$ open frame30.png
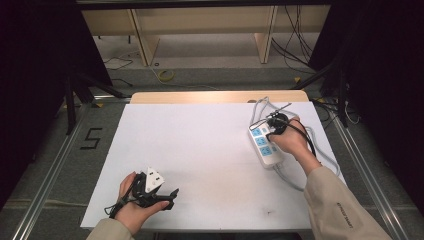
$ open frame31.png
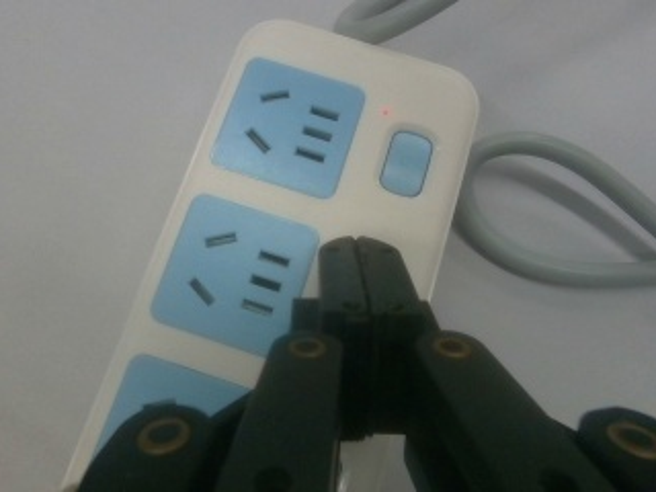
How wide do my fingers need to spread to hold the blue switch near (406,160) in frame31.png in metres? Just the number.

0.012

